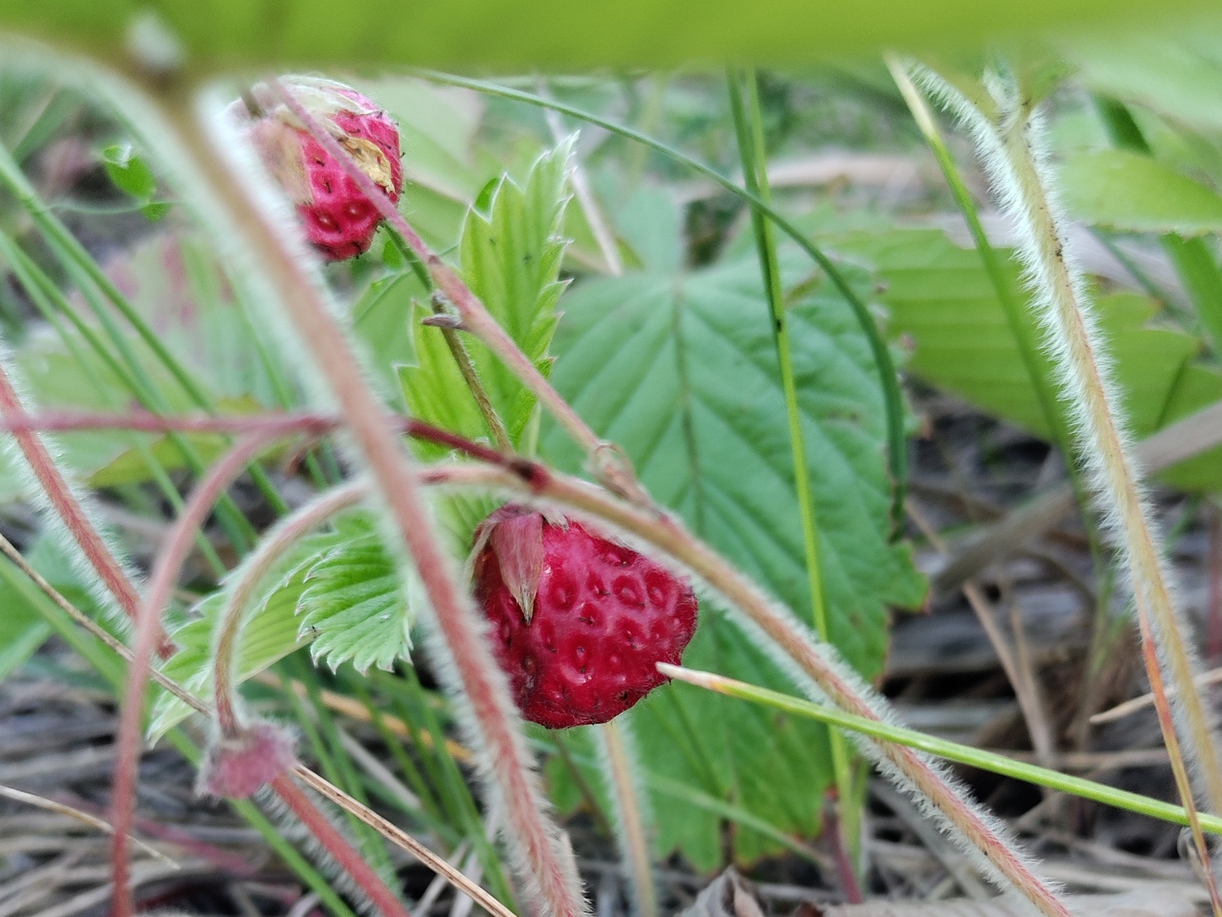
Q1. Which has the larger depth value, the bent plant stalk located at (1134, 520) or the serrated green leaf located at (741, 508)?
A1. serrated green leaf

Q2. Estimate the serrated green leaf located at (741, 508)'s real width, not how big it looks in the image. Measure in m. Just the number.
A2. 0.025

